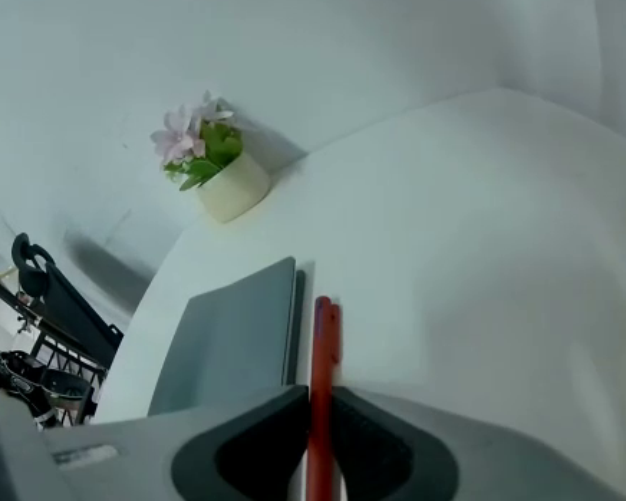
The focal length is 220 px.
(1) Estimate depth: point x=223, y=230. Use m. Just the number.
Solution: 0.368
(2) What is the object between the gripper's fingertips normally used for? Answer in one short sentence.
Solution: It is normally used for writing.
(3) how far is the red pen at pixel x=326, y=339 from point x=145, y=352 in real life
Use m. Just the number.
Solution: 0.275
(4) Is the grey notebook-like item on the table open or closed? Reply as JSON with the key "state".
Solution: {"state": "closed"}
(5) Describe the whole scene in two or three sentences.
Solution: A gripper with dark fingertips holds a red pen over a white tabletop, beside a grey, book-like item. A small pale pot with pink flowers and green leaves stands farther back near a white wall. Some dark equipment is visible beyond the table at the left.
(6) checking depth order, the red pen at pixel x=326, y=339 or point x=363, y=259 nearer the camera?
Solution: red pen at pixel x=326, y=339
